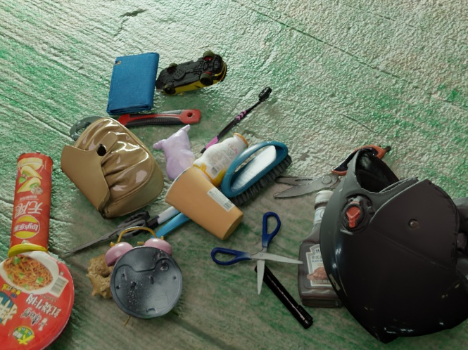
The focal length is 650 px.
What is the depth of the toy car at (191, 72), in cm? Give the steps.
Edge pixels: (155, 87), (224, 62)
True size parallel to the image plane ≈ 14.7 cm
Size in pixels = sqrt((224 - 155)^2 + (87 - 62)^2) = 73 px
Distance from the camera = focal length * true size / size in pixels = 650 * 14.7 / 73 = 130.9 cm
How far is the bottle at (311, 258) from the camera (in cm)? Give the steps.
Edge pixels: (319, 191), (328, 307)
True size parallel to the image plane ≈ 18.9 cm
Size in pixels = sqrt((328 - 319)^2 + (307 - 191)^2) = 116 px
Distance from the camera = focal length * true size / size in pixels = 650 * 18.9 / 116 = 105.9 cm
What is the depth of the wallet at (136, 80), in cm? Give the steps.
Edge pixels: (132, 55), (132, 113)
True size parallel to the image plane ≈ 11.9 cm
Size in pixels = 113 - 55 = 58 px
Distance from the camera = focal length * true size / size in pixels = 650 * 11.9 / 58 = 133.4 cm
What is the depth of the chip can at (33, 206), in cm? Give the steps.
Edge pixels: (34, 152), (30, 243)
True size parallel to the image plane ≈ 17.1 cm
Size in pixels = sqrt((34 - 30)^2 + (243 - 152)^2) = 91 px
Distance from the camera = focal length * true size / size in pixels = 650 * 17.1 / 91 = 122.1 cm
